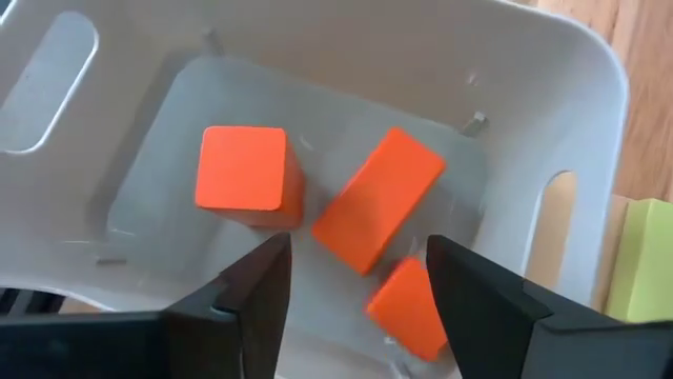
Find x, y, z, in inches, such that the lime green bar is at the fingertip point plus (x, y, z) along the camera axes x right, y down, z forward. (5.1, 1.0, 1.7)
